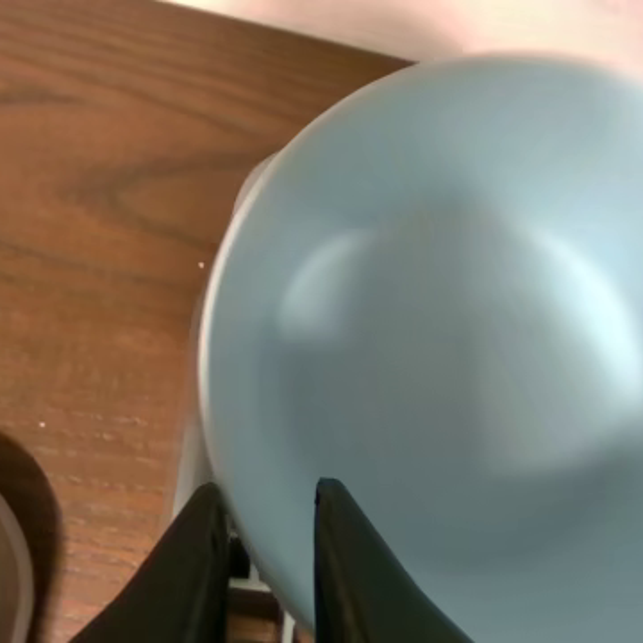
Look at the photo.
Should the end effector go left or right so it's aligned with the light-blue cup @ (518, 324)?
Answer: right
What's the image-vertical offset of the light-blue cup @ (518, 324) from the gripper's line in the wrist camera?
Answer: up by 1.4 centimetres
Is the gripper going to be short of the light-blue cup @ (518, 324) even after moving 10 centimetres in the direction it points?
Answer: no
